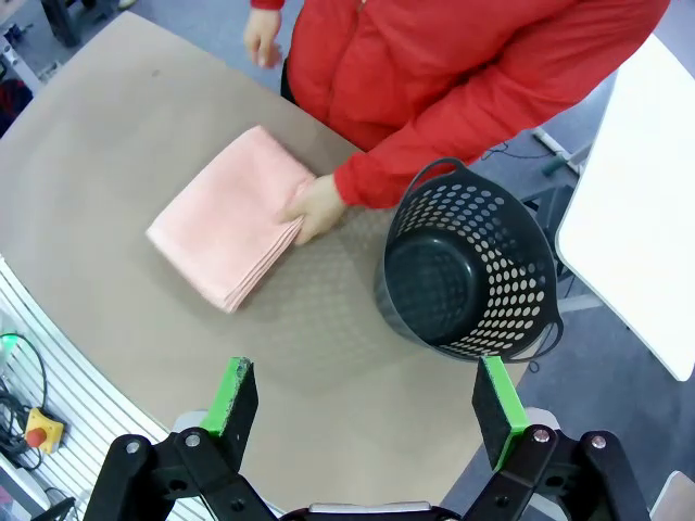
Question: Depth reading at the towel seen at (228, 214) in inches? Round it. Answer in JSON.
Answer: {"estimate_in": 23}

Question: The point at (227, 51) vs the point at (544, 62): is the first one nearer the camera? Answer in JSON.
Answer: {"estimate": false}

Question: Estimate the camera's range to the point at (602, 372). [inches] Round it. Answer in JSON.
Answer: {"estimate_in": 65}

